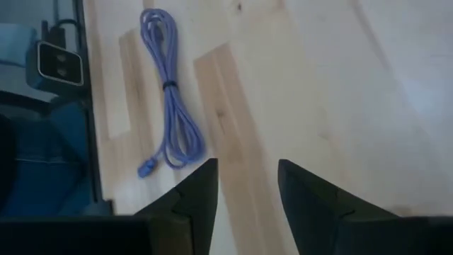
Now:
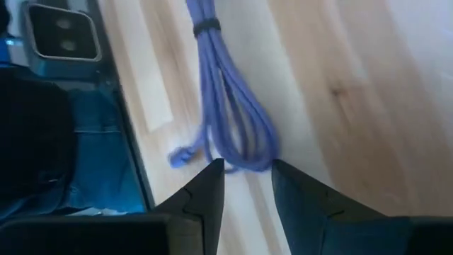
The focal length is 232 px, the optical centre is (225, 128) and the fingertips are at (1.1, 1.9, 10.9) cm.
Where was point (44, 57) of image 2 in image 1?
[43, 76]
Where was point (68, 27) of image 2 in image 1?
[64, 61]
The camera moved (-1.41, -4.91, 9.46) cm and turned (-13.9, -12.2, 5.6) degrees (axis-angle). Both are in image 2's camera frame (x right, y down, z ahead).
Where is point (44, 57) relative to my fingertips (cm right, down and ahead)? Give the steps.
Match in image 1: (43, 76)
Lens distortion: small
Corrected for the turn = (43, 76) rotated by (13.9, 12.2, -5.6) degrees = (96, 39)
Disparity in x = 96 - 44 = 52 px
Pixels from centre = 96 - 225 = -129 px
Depth = (focal length * move right - pixels from centre * move ahead) / disparity = (232 * (-1.41) - (-129) * 9.46) / 52 = (-327.12 - (-1220.34)) / 52 = 893.22 / 52 = 17.2 cm
Right of the camera = (x - centre x) * depth / focal length = (44 - 225) * 17.2 / 232 = -13.4 cm
Down from the camera = (y - centre y) * depth / focal length = (57 - 128) * 17.2 / 232 = -5.3 cm
From the fingertips = (right, down, depth) - fingertips = (-13.4, -5.3, 17.2) - (1.1, 1.9, 10.9) = (-14.5, -7.2, 6.3) cm
Would the fingertips close on that exact spot? no
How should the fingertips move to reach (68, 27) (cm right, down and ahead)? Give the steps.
Match in image 1: (64, 61)
Lens distortion: small
Corrected for the turn = (64, 61) rotated by (13.9, 12.2, -5.6) degrees = (110, 21)
Disparity in x = 110 - 68 = 42 px
Pixels from centre = 110 - 225 = -115 px
Depth = (focal length * move right - pixels from centre * move ahead) / disparity = (232 * (-1.41) - (-115) * 9.46) / 42 = (-327.12 - (-1087.9)) / 42 = 760.78 / 42 = 18.1 cm
Right of the camera: about -12.4 cm
Down from the camera: about -8.0 cm
From the fingertips = (right, down, depth) - fingertips = (-12.4, -8.0, 18.1) - (1.1, 1.9, 10.9) = (-13.5, -9.9, 7.2) cm
Would the fingertips close on that exact spot? no
